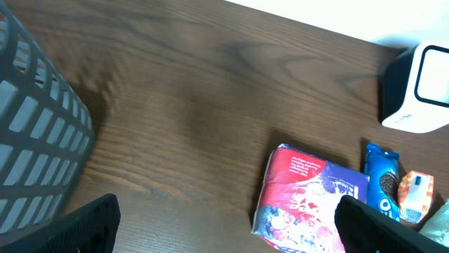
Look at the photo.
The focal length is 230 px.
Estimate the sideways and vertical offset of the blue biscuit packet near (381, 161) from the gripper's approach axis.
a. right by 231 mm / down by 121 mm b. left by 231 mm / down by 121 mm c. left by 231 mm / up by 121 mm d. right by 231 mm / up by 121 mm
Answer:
a
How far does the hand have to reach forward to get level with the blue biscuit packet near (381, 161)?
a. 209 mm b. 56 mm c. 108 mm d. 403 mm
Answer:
a
